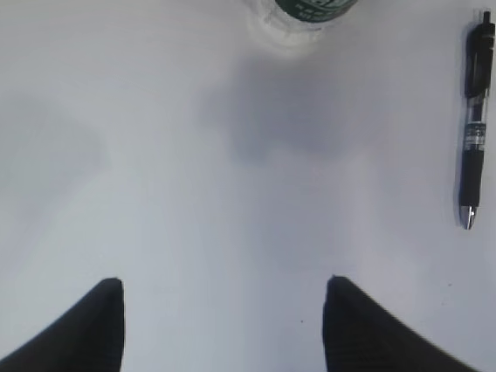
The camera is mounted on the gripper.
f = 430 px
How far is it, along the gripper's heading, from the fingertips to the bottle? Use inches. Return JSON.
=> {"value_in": 7.4}
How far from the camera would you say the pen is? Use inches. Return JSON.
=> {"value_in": 11.4}
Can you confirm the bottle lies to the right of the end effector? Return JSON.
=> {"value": true}
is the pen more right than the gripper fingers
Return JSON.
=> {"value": true}
